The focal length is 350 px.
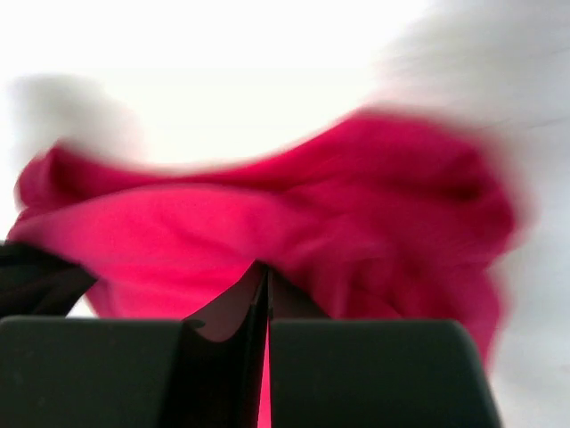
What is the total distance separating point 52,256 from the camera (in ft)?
0.680

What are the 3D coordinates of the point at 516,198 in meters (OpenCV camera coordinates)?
(0.065, -0.006, 0.098)

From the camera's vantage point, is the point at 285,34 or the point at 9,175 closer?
the point at 285,34

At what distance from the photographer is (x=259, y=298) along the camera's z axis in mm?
95

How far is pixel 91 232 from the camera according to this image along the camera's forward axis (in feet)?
0.584

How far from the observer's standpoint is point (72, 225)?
0.601 ft

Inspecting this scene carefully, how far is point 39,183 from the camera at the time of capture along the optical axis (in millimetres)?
191

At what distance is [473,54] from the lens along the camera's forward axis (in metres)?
0.082

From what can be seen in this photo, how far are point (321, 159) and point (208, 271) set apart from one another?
0.260 ft

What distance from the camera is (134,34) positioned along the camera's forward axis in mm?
119

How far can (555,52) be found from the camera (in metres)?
0.076

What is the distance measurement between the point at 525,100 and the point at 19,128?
0.230 meters

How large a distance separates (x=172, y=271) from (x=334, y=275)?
3.38 inches

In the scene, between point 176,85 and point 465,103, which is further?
point 176,85

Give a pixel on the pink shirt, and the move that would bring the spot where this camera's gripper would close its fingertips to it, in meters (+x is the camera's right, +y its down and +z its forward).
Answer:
(267, 232), offset (0.000, -0.012, -0.017)

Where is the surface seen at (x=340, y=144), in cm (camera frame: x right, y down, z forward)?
(1.8, -2.4, 11.1)

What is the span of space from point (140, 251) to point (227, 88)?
0.300 ft

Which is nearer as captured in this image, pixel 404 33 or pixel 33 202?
pixel 404 33
